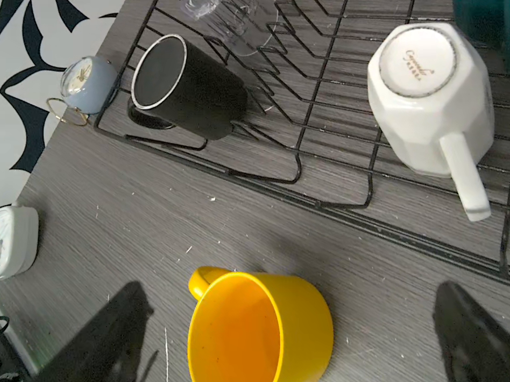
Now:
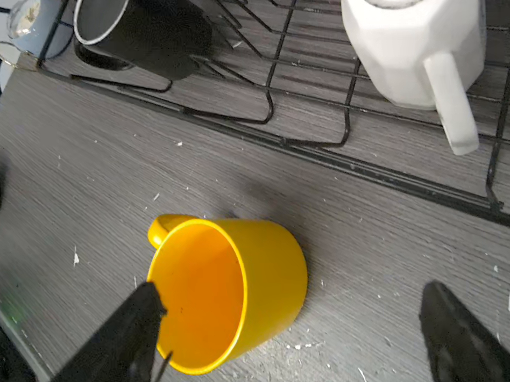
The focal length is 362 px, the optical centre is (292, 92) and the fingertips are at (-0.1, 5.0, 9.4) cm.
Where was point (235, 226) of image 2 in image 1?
[271, 280]
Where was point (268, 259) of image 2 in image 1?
[301, 314]
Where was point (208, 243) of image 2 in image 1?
[243, 295]
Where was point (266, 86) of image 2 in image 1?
[295, 149]
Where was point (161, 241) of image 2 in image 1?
[202, 293]
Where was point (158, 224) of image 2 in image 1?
[198, 276]
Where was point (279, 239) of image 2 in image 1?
[309, 295]
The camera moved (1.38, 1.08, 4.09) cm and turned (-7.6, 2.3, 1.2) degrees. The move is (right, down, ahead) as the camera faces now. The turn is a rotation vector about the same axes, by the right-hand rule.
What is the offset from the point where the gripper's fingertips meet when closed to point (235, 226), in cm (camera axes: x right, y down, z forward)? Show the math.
Same point in image 1: (271, 280)
Lens distortion: small
Without the rotation = (271, 280) rotated by (7.6, -2.3, -1.2) degrees = (261, 224)
Parallax in x = 261 - 235 = 26 px
Pixels from centre = 261 - 292 = -31 px
Depth = (focal length * move right - pixels from centre * move ahead) / parallax = (362 * 1.38 - (-31) * 4.09) / 26 = (499.56 - (-126.79)) / 26 = 626.35 / 26 = 24.1 cm
Right of the camera ≈ -3.7 cm
Down from the camera ≈ 8.4 cm
Offset = (right, down, depth) - fingertips = (-3.7, 8.4, 24.1) - (-0.1, 5.0, 9.4) = (-3.6, 3.4, 14.7) cm
Between the fingers? no
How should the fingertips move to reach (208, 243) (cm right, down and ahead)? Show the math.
Same point in image 1: (243, 295)
Lens distortion: small
Without the rotation = (243, 295) rotated by (7.6, -2.3, -1.2) degrees = (235, 238)
Parallax in x = 235 - 208 = 27 px
Pixels from centre = 235 - 292 = -57 px
Depth = (focal length * move right - pixels from centre * move ahead) / parallax = (362 * 1.38 - (-57) * 4.09) / 27 = (499.56 - (-233.13)) / 27 = 732.69 / 27 = 27.1 cm
Right of the camera ≈ -6.2 cm
Down from the camera ≈ 10.6 cm
Offset = (right, down, depth) - fingertips = (-6.2, 10.6, 27.1) - (-0.1, 5.0, 9.4) = (-6.1, 5.6, 17.7) cm
Between the fingers? no
